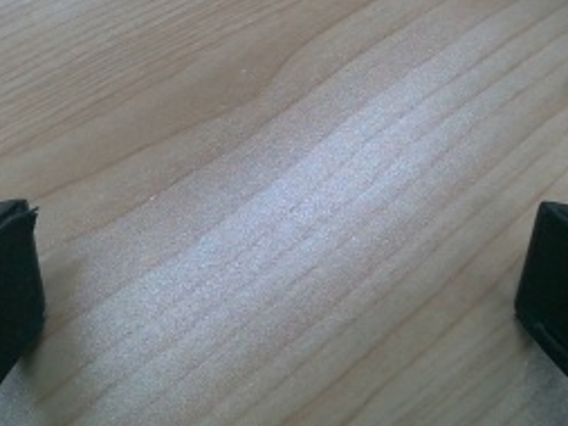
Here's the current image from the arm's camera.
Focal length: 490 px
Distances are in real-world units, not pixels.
Prompt: Find the distance between point (506,211) and point (200,113). No need to be exact.
Response: 7 centimetres

Prompt: Find the distance between point (203,274) and point (279,404). No need to be exact.
Response: 3 centimetres

Prompt: Find the distance between point (70,39) and point (162,30). No need to be exact.
Response: 2 centimetres

Prompt: Pick the nearer of point (203,274) and point (70,39).
Response: Point (203,274)

Prompt: How far does the camera sit from point (162,30)? No need to be exact.
Response: 12 centimetres

Prompt: What's the camera's distance to point (279,404)? No need to be exact.
Response: 9 centimetres

